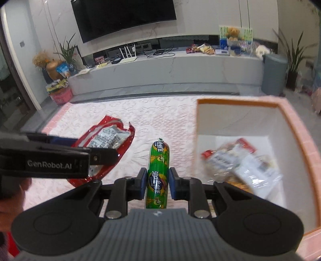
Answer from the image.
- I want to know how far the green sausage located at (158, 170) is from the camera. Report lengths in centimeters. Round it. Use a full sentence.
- The green sausage located at (158, 170) lies at roughly 12 cm from the camera.
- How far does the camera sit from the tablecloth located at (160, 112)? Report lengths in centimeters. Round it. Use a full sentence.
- From the viewpoint of this photo, the tablecloth located at (160, 112) is 50 cm away.
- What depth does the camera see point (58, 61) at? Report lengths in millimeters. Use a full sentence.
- The camera sees point (58, 61) at a depth of 1691 mm.
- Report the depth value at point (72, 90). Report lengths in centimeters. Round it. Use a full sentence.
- Point (72, 90) has a depth from the camera of 189 cm.
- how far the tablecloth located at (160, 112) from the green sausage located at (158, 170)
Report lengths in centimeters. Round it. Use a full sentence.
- A string stretched from the tablecloth located at (160, 112) to the green sausage located at (158, 170) would measure 39 cm.
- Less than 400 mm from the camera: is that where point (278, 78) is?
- no
